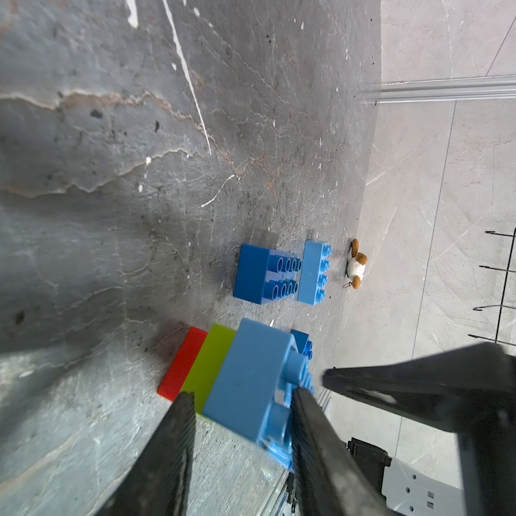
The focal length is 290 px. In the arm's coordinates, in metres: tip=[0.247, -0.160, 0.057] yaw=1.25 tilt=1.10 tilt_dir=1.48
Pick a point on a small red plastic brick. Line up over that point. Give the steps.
Small red plastic brick: at (179, 366)
Going straight down, the gripper lands at: (242, 410)
Offset right in the picture: about 0.018 m (measured in the arm's xy plane; from this camera angle, the point appears left of the landing spot)
Offset up in the picture: about -0.011 m (measured in the arm's xy plane; from this camera angle, the point appears above the landing spot)
Picture right, in the arm's axes = (cos(yaw), sin(yaw)) = (cos(1.25), sin(1.25)) = (0.315, 0.949)
Picture up, in the arm's axes = (-sin(yaw), cos(yaw)) = (-0.949, 0.315)
Move = offset right * picture right + offset up * picture up = 0.018 * (0.315, 0.949) + (-0.011) * (-0.949, 0.315) = (0.016, 0.014) m
Goal = tip + move = (0.247, -0.160) + (0.016, 0.014) = (0.263, -0.146) m
Length of the move = sqrt(0.016^2 + 0.014^2) = 0.021 m
Lined up already (within 0.02 m)? 0.021 >= 0.02, so no
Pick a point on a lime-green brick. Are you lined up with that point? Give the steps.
Lime-green brick: at (213, 353)
Going straight down, the gripper lands at: (242, 410)
Offset right in the picture: about 0.014 m (measured in the arm's xy plane; from this camera angle, the point appears left of the landing spot)
Offset up in the picture: about 0.005 m
Picture right, in the arm's axes = (cos(yaw), sin(yaw)) = (cos(1.25), sin(1.25)) = (0.315, 0.949)
Picture up, in the arm's axes = (-sin(yaw), cos(yaw)) = (-0.949, 0.315)
Move = offset right * picture right + offset up * picture up = 0.014 * (0.315, 0.949) + 0.005 * (-0.949, 0.315) = (0.000, 0.015) m
Goal = tip + move = (0.247, -0.160) + (0.000, 0.015) = (0.247, -0.145) m
Length of the move = sqrt(0.000^2 + 0.015^2) = 0.015 m
Lined up (within 0.02 m)? 0.015 < 0.02, so yes
